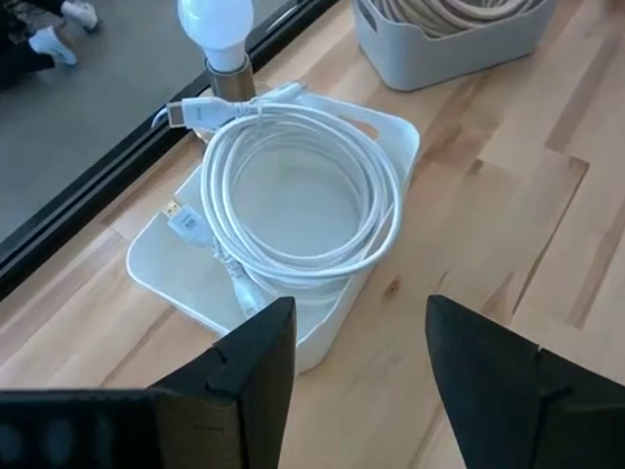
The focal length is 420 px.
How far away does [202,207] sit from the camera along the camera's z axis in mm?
298

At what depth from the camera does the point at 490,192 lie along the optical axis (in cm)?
36.1

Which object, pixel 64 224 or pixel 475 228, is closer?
pixel 475 228

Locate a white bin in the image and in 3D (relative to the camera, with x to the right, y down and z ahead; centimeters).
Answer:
(163, 266), at (-9.8, 2.1, 27.9)

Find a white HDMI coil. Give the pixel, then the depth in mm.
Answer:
(298, 196), 379 mm

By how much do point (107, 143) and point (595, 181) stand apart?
1.807 m

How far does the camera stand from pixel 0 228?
61.97 inches

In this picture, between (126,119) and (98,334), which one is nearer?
(98,334)

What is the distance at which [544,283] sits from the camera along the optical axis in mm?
310

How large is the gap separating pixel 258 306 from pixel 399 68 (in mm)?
278

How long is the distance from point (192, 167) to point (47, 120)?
72.97 inches

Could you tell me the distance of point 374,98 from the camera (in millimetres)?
443

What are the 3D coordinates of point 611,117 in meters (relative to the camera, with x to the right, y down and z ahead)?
(0.281, -0.109, 0.386)

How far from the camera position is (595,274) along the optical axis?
0.308 metres

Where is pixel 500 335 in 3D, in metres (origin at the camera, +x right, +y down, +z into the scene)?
(0.036, 0.019, 0.079)

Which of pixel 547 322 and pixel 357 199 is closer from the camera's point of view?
pixel 547 322

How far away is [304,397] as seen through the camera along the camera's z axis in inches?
11.41

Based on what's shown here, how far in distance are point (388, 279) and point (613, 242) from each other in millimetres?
177

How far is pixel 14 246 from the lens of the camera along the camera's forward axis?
37.6cm
